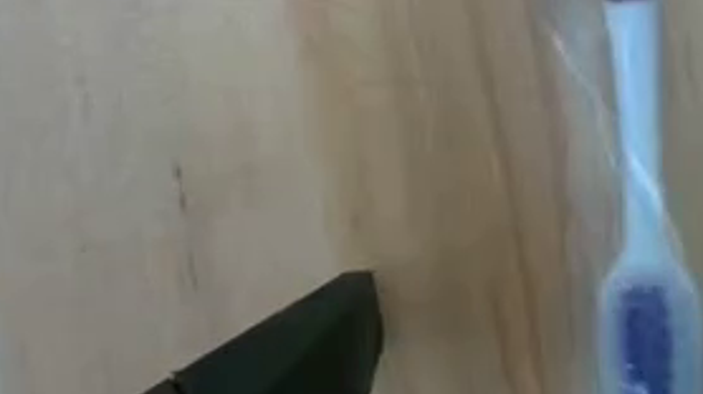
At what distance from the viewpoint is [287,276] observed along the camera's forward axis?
0.386 feet

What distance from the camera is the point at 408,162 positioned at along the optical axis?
0.376ft

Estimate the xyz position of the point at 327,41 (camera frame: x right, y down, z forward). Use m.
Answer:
(-0.003, -0.021, 0.114)

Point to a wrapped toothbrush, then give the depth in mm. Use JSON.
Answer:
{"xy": [633, 188], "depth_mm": 109}

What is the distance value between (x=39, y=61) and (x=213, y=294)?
3.9cm

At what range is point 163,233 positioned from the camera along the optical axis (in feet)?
0.390

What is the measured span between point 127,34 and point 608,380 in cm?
8.2

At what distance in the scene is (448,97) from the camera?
0.371 ft

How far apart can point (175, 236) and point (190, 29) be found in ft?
0.093

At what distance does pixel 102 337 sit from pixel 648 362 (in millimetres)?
76

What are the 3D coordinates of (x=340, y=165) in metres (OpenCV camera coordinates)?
(-0.001, -0.004, 0.116)

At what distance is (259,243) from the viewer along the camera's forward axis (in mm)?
118

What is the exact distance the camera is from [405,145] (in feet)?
0.376

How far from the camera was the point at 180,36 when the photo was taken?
116 millimetres

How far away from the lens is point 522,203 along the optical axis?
113 millimetres
